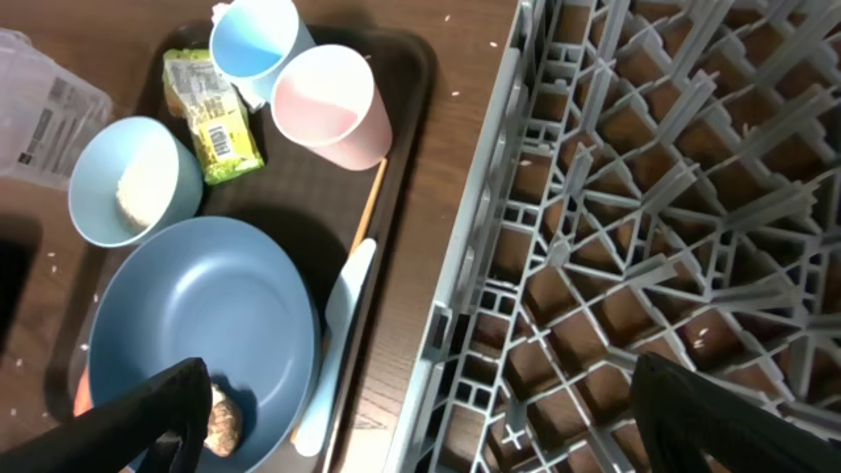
### Would pushing the light blue cup at (x=136, y=138) toward the pink cup at (x=329, y=111) send it rightward in this image?
yes

### Which would a vertical shutter slit moving right-to-left across the frame expose last, the pink cup at (x=329, y=111) or the light blue cup at (x=136, y=138)?
the light blue cup

